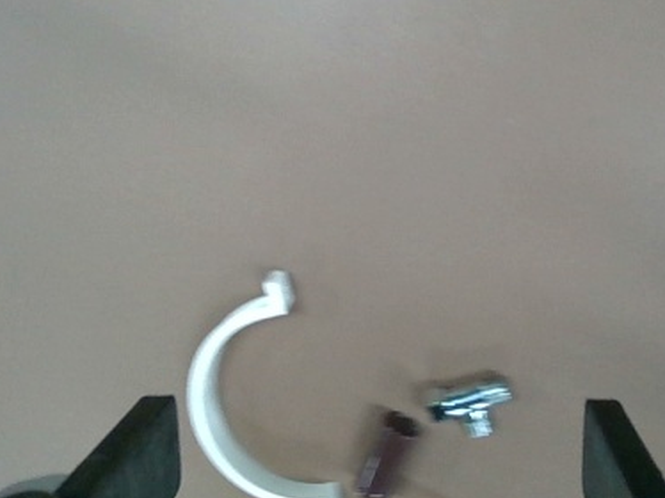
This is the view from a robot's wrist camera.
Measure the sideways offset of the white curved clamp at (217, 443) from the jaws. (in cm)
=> left by 14.9
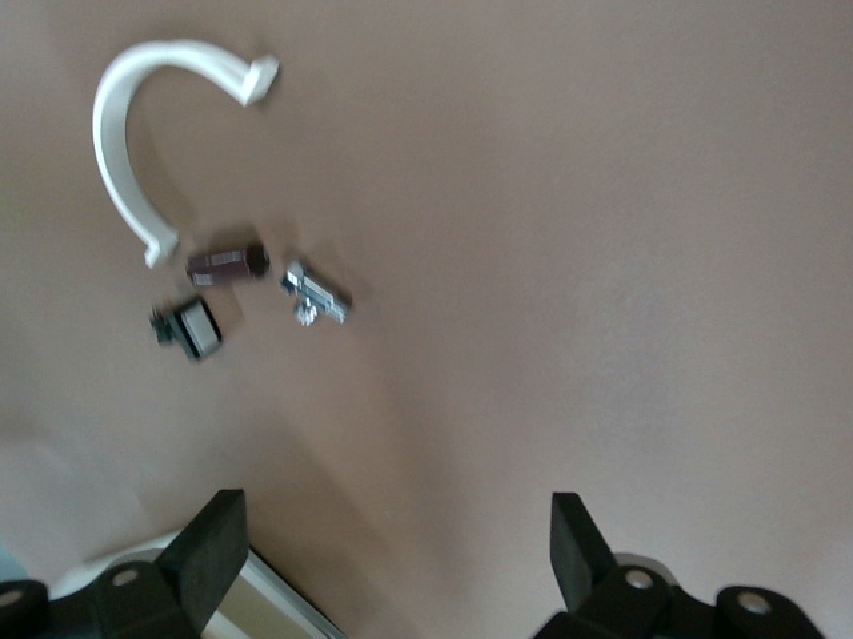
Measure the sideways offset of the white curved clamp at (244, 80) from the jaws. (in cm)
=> left by 11.2
